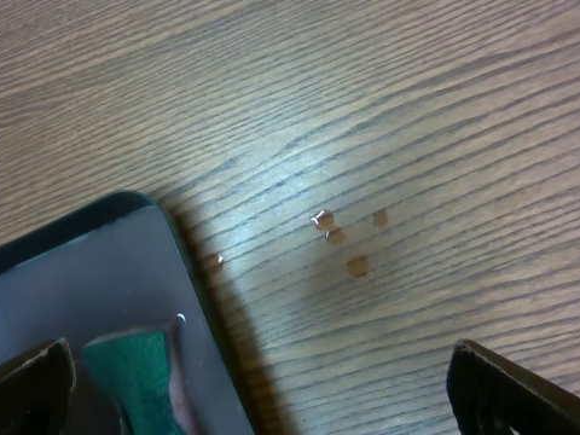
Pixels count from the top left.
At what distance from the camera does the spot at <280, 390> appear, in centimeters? 24.5 centimeters.
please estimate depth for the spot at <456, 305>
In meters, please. 0.238 meters.
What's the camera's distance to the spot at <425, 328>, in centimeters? 23.9 centimeters.
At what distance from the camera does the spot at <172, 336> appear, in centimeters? 24.3 centimeters.
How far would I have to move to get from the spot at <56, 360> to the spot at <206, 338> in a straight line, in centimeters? 16.5 centimeters.
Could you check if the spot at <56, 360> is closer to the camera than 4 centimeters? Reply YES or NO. NO.
